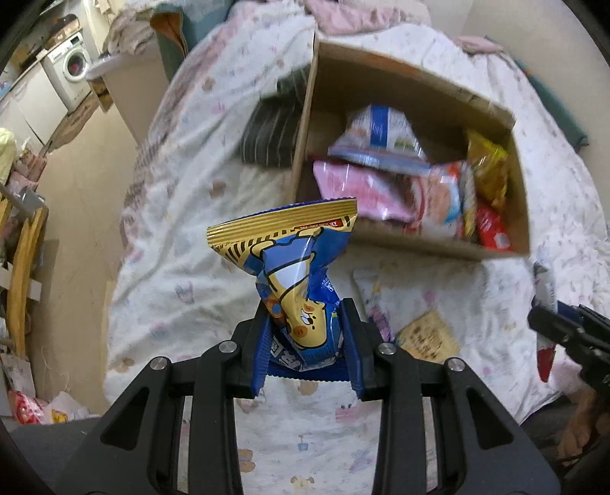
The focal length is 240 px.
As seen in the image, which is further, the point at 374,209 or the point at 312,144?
the point at 312,144

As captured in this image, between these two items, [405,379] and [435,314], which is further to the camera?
[435,314]

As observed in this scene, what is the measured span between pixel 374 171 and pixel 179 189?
0.783 feet

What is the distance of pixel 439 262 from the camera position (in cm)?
25.3

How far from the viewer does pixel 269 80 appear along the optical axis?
0.365 metres

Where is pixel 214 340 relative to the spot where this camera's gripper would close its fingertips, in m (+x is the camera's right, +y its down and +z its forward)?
(-0.090, 0.059, 0.074)

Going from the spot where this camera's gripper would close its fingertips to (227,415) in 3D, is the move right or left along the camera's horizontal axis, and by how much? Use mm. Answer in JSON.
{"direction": "left", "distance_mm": 21}

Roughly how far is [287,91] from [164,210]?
0.729 feet

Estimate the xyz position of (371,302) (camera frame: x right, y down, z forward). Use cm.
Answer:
(6.5, 5.8, 22.4)

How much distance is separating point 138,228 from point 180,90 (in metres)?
0.257

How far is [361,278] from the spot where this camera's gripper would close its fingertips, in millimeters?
120

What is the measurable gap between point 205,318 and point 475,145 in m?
0.377

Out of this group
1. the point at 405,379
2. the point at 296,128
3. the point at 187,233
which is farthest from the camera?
the point at 296,128

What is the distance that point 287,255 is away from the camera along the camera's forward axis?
0.309 feet

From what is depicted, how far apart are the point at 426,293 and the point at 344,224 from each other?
0.188 m

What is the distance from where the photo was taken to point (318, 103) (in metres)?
0.266

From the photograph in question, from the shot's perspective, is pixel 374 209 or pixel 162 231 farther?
pixel 162 231

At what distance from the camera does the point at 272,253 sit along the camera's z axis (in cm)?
9.5

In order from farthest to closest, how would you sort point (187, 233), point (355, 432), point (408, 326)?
point (187, 233)
point (408, 326)
point (355, 432)

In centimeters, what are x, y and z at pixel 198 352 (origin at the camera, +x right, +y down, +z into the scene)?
(-10.6, 10.6, 19.7)

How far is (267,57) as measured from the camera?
0.351 m

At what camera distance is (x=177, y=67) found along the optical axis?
1.007 ft

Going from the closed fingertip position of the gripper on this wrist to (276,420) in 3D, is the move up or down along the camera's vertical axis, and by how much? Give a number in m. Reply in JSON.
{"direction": "down", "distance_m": 0.128}

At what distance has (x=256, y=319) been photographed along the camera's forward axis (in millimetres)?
93

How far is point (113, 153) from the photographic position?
87.9 cm

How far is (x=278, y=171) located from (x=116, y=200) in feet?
3.142

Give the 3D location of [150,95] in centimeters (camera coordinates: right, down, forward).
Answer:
(-50.1, -47.9, 51.7)
